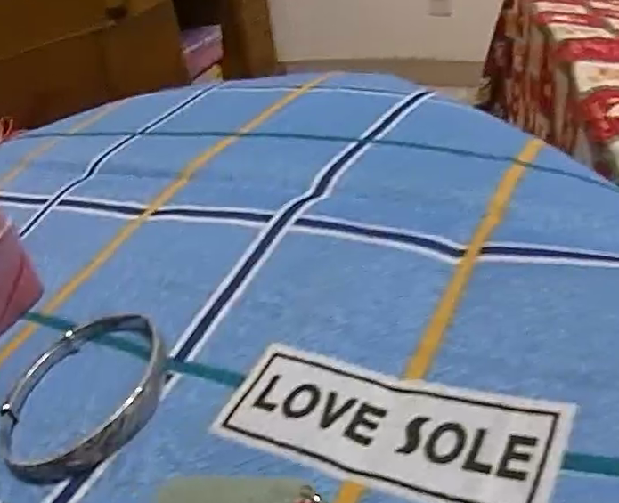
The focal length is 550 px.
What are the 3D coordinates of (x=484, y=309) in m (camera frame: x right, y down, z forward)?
(0.054, 0.016, 0.163)

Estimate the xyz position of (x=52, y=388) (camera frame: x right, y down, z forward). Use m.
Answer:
(-0.093, 0.045, 0.176)

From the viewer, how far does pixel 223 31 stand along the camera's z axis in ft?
5.960

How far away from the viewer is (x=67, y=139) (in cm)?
36.9

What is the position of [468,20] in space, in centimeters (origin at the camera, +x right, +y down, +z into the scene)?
(60.2, -93.6, 194.8)

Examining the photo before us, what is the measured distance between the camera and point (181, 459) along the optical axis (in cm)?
14.3

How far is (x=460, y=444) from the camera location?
5.05 inches

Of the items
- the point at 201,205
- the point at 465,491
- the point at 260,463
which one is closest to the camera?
the point at 465,491

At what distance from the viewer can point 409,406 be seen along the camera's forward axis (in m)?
0.143

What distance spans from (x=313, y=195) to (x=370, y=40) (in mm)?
2062

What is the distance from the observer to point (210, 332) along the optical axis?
185 millimetres

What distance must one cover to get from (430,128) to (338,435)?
190mm

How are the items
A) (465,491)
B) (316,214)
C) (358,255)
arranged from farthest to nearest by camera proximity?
(316,214) > (358,255) > (465,491)

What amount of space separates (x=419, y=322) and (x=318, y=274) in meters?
0.044

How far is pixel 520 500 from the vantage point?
11.0 cm

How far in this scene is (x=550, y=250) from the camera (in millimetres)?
178

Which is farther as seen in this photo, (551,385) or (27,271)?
(27,271)

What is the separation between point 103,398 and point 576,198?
0.196m

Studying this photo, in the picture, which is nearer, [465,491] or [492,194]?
[465,491]

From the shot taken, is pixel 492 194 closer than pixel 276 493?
No

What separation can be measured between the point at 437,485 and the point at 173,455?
75 mm

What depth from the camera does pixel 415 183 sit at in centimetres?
23.3
